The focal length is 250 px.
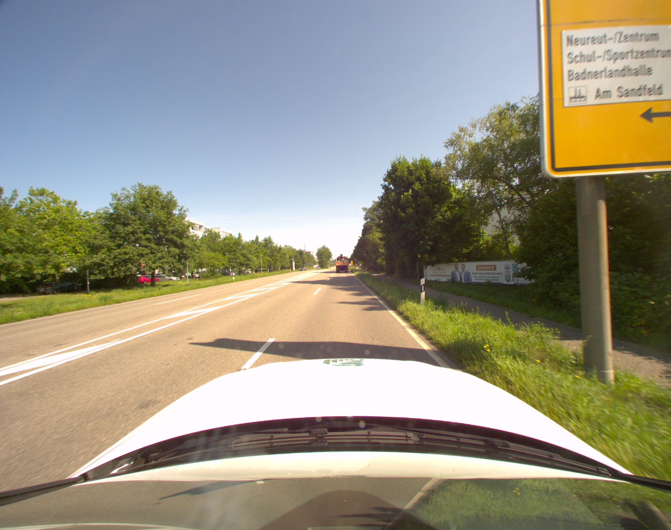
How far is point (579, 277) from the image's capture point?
6794 millimetres

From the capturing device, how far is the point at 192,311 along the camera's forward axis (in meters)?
8.73

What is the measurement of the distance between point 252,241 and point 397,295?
7048cm

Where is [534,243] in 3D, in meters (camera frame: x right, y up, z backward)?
(6.43, 0.66, -8.31)

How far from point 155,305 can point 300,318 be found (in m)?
8.71

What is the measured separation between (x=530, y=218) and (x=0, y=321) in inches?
773

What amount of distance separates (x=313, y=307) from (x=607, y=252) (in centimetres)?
826

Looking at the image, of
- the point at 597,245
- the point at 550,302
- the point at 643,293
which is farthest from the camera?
the point at 550,302

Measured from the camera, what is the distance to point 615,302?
5.43 meters

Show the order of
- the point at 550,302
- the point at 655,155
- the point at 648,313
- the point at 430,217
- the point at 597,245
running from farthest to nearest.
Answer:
the point at 430,217 → the point at 550,302 → the point at 597,245 → the point at 648,313 → the point at 655,155

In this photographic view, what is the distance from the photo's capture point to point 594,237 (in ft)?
22.9

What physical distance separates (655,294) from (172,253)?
109 ft

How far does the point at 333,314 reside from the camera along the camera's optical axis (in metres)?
7.54

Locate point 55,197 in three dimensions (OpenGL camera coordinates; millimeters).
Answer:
(-37924, 8735, -33467)

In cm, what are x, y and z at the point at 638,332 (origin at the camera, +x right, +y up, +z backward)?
(579, -132, -487)

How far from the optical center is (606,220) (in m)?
7.78

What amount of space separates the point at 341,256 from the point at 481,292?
39960 mm

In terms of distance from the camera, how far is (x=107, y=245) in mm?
25455

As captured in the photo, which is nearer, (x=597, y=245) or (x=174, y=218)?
(x=597, y=245)

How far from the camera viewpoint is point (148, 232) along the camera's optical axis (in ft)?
90.6

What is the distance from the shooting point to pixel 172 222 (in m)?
28.3

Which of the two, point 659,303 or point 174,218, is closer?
point 659,303

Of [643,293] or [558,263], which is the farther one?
[558,263]
